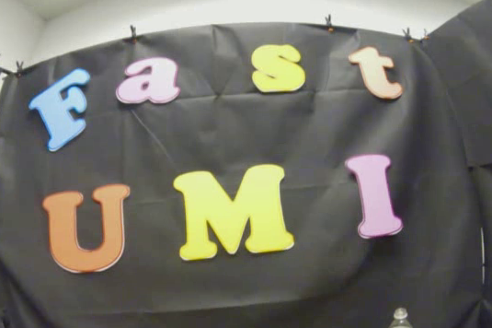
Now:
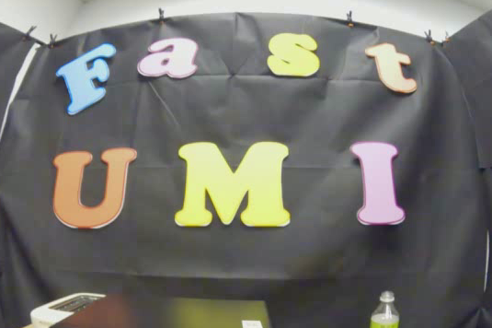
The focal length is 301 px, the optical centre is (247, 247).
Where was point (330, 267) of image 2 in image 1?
[338, 284]
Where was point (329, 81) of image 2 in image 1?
[316, 93]
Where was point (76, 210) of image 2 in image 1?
[76, 254]
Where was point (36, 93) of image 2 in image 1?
[10, 130]
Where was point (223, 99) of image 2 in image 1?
[211, 123]
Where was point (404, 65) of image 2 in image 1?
[387, 69]
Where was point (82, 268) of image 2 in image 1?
[92, 311]
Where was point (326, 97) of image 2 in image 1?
[314, 111]
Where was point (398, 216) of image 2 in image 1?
[397, 226]
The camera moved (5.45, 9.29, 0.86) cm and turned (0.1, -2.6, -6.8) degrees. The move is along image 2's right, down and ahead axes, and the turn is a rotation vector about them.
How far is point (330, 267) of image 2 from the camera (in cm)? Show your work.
Match in image 1: (338, 284)
Lens distortion: too large to triangulate
Depth by eye ≈ 83.5 cm
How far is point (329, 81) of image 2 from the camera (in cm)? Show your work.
Match in image 1: (316, 93)
Lens distortion: too large to triangulate
Depth by eye ≈ 87.6 cm
